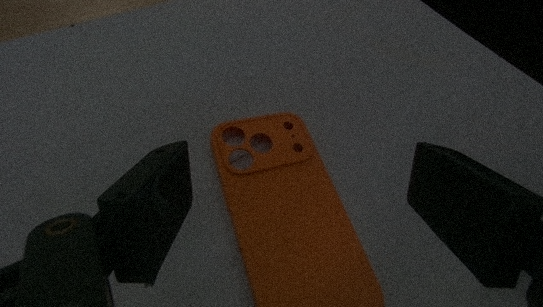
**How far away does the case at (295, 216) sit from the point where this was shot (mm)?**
180 millimetres, roughly.

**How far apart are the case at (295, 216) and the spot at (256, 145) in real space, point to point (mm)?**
Straight line: 60 millimetres.

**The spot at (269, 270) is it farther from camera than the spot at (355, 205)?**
Nope.

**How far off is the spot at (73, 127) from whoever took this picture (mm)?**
Estimated at 196 millimetres.

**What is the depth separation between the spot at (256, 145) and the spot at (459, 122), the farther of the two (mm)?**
Estimated 62 millimetres.

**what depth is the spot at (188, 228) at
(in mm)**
I'd estimate 175 millimetres.

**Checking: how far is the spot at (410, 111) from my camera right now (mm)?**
Its depth is about 265 millimetres.

